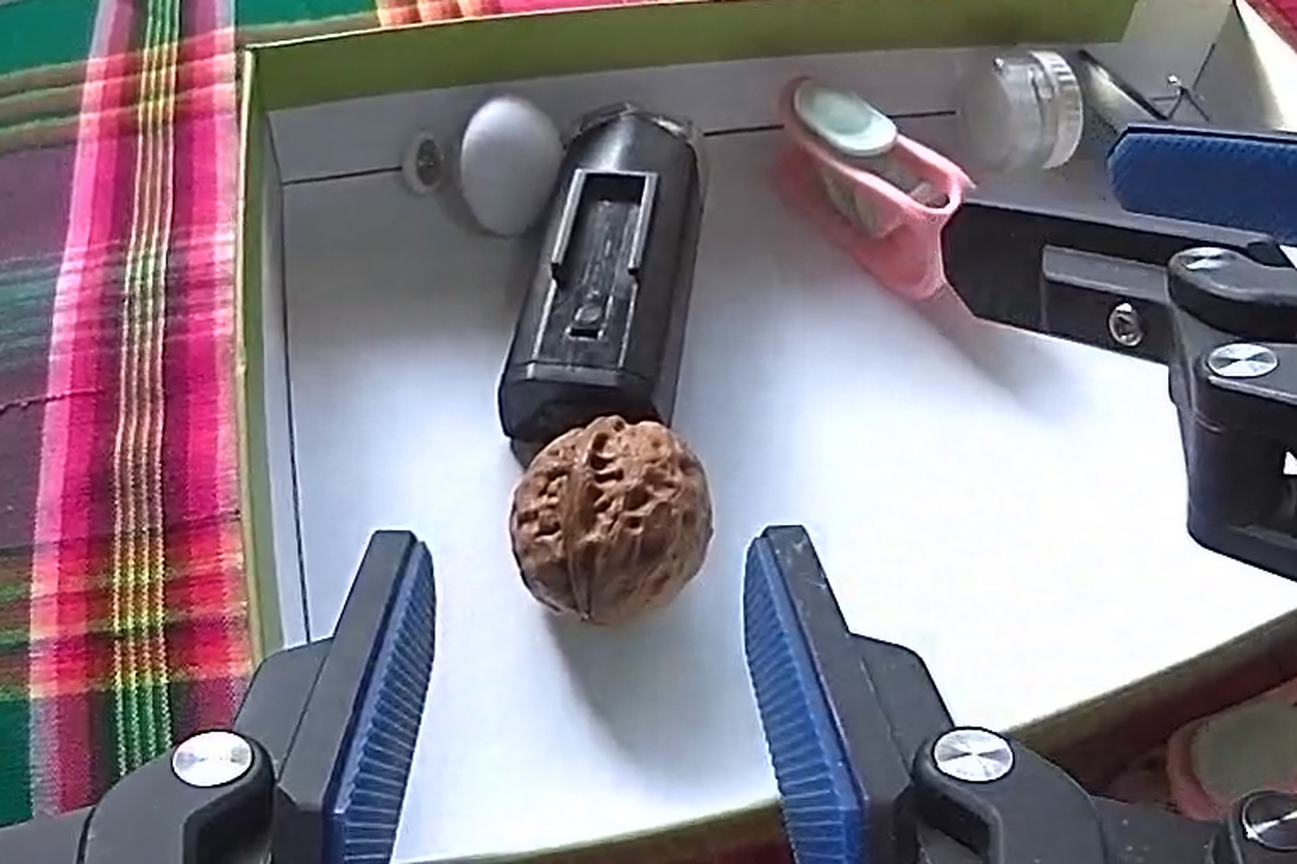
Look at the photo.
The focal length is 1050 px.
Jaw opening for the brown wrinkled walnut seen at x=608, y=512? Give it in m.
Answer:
It measures about 0.028 m.
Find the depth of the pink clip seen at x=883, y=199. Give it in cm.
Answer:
18.6 cm or so.
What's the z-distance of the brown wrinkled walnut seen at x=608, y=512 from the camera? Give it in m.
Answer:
The camera is 0.136 m from the brown wrinkled walnut seen at x=608, y=512.
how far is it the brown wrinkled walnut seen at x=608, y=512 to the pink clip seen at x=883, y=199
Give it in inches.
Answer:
About 3.4 in.
